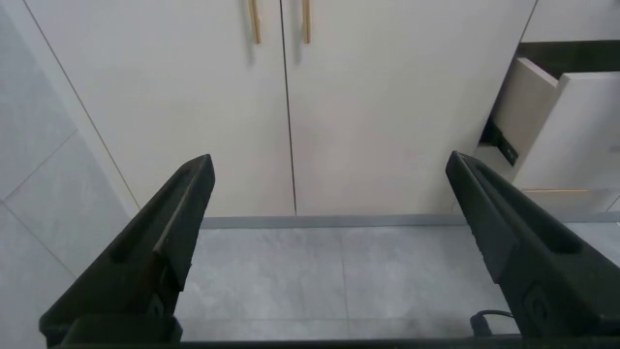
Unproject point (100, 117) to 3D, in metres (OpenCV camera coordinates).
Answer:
(-0.429, -0.121, 0.631)

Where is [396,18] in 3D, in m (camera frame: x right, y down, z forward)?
(0.145, -0.266, 0.523)

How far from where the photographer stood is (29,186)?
1.719 feet

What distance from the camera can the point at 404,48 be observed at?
1.833 feet

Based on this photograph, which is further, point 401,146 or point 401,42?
point 401,146

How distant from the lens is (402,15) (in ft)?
1.706

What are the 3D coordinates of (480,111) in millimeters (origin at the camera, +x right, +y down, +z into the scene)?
(358, -139, 654)

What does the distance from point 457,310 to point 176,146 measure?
2.614 ft

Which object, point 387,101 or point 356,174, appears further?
point 356,174

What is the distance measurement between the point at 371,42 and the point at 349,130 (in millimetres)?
190

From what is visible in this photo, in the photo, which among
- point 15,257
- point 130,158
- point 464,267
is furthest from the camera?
point 464,267

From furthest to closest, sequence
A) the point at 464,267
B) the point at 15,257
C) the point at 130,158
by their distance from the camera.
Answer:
the point at 464,267, the point at 130,158, the point at 15,257

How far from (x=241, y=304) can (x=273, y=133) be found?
0.462 meters

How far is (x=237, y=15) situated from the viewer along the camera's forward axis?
0.510 m

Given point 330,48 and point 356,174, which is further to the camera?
point 356,174

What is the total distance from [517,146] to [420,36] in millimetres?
288

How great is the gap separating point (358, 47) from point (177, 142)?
42.6 centimetres

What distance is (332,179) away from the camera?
0.783 m

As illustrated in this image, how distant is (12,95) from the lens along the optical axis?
0.494 m

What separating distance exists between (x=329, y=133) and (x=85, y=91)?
48.6 cm

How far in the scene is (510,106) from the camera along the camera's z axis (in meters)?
0.619

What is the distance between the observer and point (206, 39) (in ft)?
1.753

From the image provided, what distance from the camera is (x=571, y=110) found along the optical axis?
0.511m
